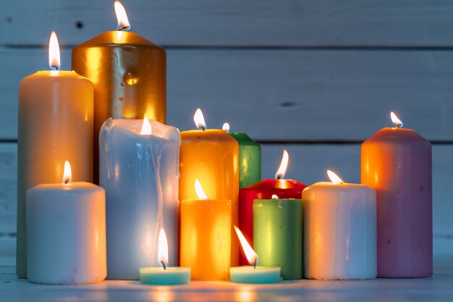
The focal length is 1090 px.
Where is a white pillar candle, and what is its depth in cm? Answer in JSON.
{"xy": [138, 193], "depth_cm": 84.7}
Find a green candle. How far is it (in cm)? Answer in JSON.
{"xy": [278, 235], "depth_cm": 85.0}
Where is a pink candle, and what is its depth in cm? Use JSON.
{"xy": [401, 199], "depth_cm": 87.0}
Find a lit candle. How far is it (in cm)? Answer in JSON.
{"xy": [51, 134], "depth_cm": 85.9}
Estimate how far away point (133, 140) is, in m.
0.85
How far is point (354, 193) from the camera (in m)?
0.85
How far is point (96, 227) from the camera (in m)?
0.82
